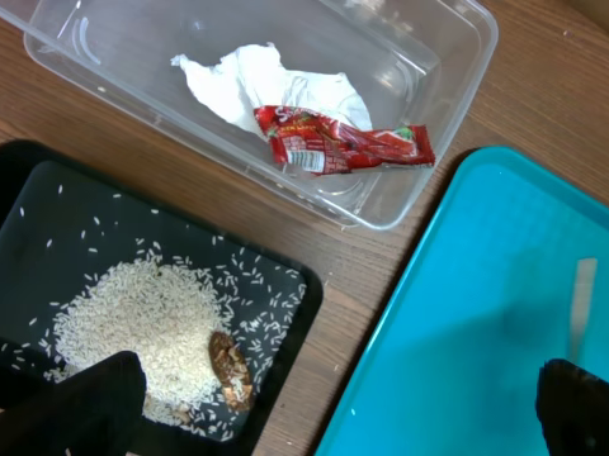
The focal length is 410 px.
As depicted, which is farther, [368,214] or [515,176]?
[515,176]

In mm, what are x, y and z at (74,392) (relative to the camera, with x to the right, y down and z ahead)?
(-40, 29, 76)

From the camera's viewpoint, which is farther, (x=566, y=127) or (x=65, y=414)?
(x=566, y=127)

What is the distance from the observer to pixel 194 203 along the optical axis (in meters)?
0.37

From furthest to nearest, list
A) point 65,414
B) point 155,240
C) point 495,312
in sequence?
point 495,312
point 155,240
point 65,414

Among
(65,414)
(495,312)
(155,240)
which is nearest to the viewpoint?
(65,414)

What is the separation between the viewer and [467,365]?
1.281ft

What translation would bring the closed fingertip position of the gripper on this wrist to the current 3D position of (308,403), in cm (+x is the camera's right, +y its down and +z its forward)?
(-0.3, 12.7, 28.3)

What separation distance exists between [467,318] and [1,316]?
404 millimetres

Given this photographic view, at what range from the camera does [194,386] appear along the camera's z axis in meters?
0.36

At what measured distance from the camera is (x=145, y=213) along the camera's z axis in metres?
0.36

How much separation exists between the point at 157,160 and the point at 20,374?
20.5cm

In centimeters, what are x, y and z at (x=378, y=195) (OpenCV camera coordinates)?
(6.5, -2.8, 35.7)

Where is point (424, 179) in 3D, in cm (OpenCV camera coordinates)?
(8.3, -3.4, 27.9)

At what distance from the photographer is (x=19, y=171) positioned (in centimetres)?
35.0

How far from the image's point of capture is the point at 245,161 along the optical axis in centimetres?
34.0

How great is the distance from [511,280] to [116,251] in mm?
368

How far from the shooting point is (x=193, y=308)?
14.36 inches

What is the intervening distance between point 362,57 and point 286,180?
14.0 centimetres

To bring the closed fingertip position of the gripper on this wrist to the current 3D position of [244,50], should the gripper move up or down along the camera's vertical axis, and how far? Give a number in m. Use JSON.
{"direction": "up", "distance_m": 0.170}

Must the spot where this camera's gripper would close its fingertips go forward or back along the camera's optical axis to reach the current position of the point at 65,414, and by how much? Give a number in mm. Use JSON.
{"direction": "back", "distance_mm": 22}

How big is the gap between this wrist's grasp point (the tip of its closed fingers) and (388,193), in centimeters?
24.7

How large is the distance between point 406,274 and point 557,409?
29.6 cm

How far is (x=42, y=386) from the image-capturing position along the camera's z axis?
0.35 m

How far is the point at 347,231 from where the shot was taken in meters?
0.38

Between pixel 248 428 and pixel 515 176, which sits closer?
pixel 248 428

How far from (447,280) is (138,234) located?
282 mm
